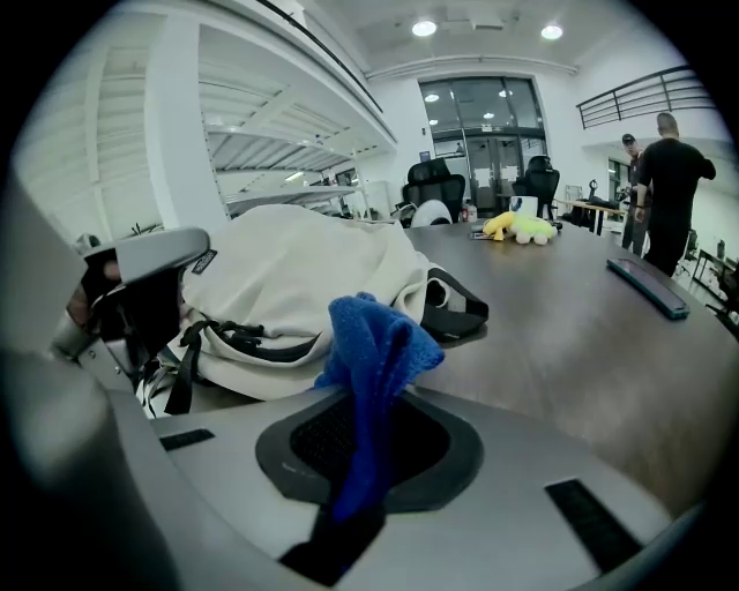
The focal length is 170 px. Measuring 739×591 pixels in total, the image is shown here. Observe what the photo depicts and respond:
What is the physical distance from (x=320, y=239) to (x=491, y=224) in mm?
409

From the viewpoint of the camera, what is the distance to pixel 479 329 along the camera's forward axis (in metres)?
0.147

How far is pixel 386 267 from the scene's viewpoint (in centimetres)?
17.8

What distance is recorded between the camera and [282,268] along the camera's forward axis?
185 mm

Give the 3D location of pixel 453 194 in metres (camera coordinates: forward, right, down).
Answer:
(1.046, 0.548, -0.708)

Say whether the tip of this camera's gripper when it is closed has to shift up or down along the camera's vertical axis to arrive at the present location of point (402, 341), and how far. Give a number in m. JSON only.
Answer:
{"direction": "up", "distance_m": 0.029}

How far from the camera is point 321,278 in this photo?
0.187 metres

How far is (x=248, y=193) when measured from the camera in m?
0.746

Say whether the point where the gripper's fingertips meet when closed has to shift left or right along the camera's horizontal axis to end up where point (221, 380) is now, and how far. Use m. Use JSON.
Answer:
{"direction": "left", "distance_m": 0.128}

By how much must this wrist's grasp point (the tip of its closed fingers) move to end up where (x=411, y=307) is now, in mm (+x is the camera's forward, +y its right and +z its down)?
(38, 39, -43)

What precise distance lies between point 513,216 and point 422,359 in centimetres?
47.1

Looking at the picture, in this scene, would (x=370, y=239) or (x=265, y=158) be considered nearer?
(x=370, y=239)

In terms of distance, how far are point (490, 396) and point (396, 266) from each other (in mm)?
135

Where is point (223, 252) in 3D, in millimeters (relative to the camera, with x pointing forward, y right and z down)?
(202, -218, -64)

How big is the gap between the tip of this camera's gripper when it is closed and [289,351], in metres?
0.065

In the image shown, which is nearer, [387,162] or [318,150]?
[318,150]

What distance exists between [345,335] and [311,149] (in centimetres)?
192.6

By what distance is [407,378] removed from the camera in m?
0.084

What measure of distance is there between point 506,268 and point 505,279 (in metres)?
0.045

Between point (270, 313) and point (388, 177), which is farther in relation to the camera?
point (388, 177)

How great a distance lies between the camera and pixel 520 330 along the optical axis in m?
0.131

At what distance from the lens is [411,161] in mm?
4157

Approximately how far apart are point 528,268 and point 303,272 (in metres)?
0.328

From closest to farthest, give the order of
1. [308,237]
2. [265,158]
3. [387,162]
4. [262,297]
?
[262,297] < [308,237] < [265,158] < [387,162]

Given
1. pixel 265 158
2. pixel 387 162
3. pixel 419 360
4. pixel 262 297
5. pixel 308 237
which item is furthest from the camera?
pixel 387 162

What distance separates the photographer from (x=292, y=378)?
0.393ft

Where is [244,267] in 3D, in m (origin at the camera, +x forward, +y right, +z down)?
(0.190, -0.165, -0.037)
